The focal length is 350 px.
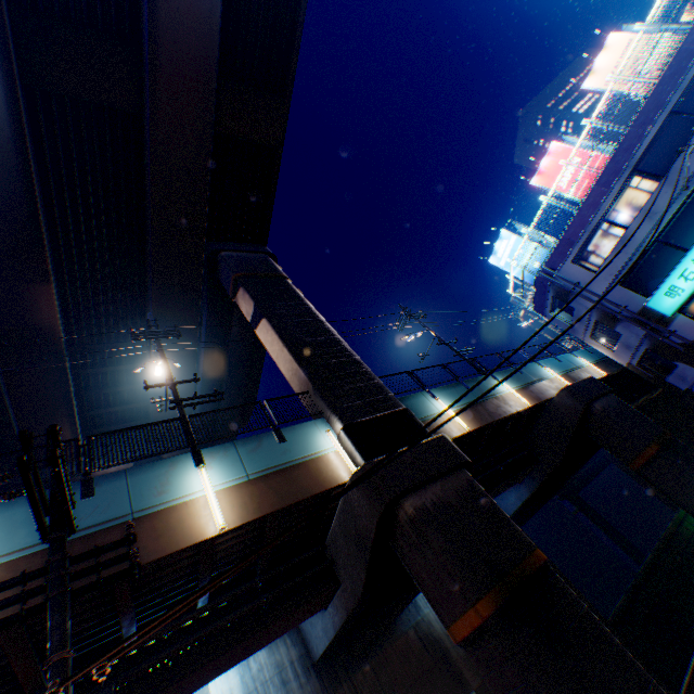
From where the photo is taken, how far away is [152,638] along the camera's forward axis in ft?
28.9

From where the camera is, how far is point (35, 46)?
12.7 m

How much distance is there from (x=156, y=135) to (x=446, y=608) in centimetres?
2011

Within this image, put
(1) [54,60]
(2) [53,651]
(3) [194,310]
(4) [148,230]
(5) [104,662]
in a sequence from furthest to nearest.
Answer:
(3) [194,310]
(4) [148,230]
(1) [54,60]
(2) [53,651]
(5) [104,662]

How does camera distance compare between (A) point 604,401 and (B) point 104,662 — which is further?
(A) point 604,401

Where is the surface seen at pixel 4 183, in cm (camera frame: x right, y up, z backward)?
(-1334, 636, -1353)

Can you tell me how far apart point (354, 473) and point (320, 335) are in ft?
23.2

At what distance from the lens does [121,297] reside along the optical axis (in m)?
19.9

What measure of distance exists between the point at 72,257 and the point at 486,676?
75.2 ft

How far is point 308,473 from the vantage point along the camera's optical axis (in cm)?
1045

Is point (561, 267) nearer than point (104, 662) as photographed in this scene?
No

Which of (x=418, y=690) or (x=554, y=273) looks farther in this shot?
(x=554, y=273)

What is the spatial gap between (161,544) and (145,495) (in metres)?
1.35

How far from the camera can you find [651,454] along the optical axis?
15.9 meters

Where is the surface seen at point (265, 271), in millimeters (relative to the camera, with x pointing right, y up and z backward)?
(-4616, 4249, -19562)

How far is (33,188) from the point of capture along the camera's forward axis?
1403cm

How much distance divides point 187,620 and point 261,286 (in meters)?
13.7

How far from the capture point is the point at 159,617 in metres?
2.93

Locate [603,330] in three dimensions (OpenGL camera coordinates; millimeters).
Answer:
(16594, 1088, -22453)

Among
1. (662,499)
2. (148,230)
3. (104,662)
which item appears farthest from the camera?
(662,499)

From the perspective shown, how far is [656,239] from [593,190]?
4.45 meters

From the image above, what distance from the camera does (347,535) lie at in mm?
10812

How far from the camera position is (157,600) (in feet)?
29.2
